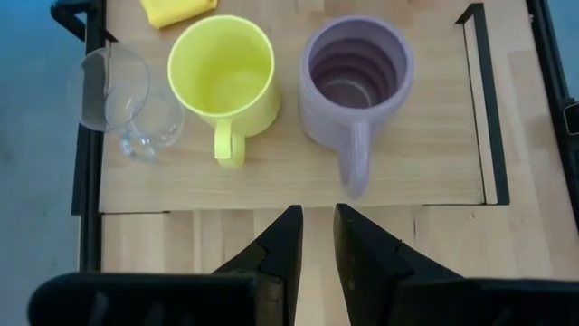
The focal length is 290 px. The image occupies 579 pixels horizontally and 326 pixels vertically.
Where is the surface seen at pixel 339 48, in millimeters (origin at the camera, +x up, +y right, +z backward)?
(100, 40, -247)

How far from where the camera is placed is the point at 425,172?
29.9cm

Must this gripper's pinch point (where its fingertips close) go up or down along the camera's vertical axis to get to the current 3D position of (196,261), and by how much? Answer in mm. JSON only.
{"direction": "down", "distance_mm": 121}

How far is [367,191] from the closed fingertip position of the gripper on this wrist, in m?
0.199

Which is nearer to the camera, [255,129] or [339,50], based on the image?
[339,50]

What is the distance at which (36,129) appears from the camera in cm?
138.2

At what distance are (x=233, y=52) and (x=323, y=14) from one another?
0.286 m

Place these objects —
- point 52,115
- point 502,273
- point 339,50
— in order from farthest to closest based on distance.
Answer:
point 52,115
point 502,273
point 339,50

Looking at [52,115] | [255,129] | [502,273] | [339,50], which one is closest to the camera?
[339,50]

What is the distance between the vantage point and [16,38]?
1.466m

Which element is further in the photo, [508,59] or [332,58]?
[508,59]

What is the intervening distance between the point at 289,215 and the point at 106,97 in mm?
263

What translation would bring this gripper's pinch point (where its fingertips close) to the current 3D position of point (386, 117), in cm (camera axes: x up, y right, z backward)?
(5.6, 6.0, -10.8)

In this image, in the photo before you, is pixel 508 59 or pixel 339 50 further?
pixel 508 59

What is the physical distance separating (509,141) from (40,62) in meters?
1.932

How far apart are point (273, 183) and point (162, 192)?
0.118m

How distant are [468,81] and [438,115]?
52 millimetres

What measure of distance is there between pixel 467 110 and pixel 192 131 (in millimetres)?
294

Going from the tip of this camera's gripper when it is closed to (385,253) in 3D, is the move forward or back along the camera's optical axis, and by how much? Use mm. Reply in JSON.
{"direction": "back", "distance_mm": 43}

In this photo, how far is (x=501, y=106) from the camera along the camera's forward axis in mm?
454

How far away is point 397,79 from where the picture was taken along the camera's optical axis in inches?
9.13

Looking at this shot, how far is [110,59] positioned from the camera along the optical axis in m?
0.265

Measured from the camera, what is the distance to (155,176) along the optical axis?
31.0cm

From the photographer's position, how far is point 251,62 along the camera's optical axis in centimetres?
29.2

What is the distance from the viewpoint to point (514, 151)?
44.1 cm

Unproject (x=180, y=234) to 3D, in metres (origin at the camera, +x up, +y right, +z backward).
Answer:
(-0.103, -0.169, -0.441)

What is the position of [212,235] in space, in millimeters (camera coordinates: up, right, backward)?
(-104, -120, -439)
